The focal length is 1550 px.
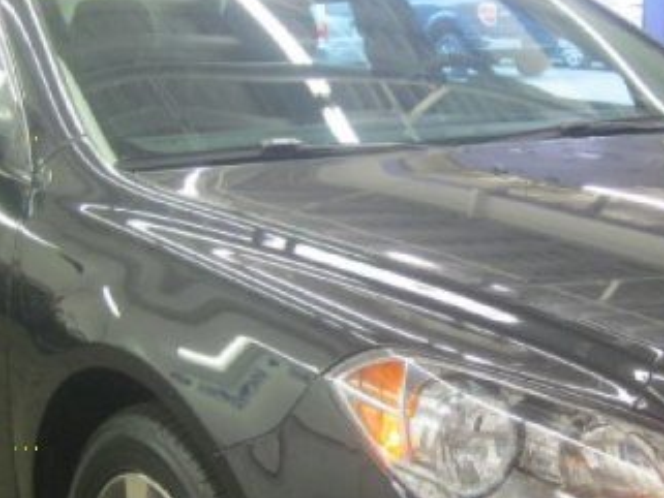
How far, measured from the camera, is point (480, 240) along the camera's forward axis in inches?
85.6

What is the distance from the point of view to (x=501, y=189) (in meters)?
2.45

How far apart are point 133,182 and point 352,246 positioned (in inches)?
17.7

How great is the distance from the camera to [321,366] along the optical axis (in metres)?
1.92

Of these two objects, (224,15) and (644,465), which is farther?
(224,15)

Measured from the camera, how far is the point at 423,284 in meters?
2.02

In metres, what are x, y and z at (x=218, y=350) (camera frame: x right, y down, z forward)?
(-0.15, 0.13, 2.06)

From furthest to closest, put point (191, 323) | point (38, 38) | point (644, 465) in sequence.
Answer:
point (38, 38)
point (191, 323)
point (644, 465)

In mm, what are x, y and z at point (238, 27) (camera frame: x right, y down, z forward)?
(-167, -399, 2852)

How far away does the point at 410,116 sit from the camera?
280 centimetres

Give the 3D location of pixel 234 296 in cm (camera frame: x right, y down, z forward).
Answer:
(-13, 6, 209)

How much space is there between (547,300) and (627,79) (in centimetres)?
137

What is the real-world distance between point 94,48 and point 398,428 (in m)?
1.16

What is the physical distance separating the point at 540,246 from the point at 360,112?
0.71m

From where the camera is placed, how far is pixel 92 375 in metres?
2.31

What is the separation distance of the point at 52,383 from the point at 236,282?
427mm

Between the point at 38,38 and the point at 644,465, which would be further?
the point at 38,38

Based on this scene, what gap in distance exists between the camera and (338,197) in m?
2.38

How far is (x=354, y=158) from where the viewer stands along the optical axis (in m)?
2.61

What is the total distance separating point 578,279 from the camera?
2.03 metres

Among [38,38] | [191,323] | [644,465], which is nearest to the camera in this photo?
[644,465]

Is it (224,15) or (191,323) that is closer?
(191,323)

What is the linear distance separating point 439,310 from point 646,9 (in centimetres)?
1129
